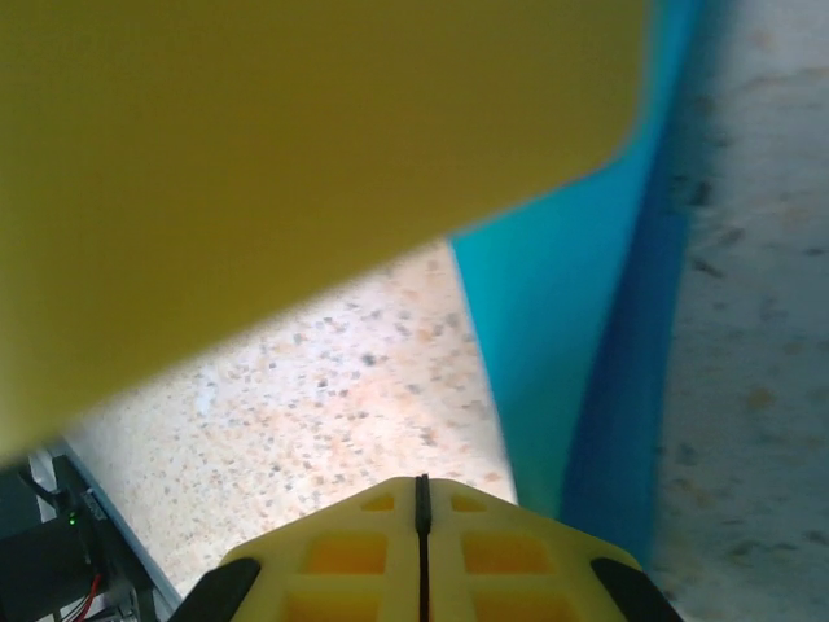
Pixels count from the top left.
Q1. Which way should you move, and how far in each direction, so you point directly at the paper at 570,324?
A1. right: 2.5 centimeters, up: 3.3 centimeters

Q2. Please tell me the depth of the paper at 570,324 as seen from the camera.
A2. approx. 8.6 centimeters

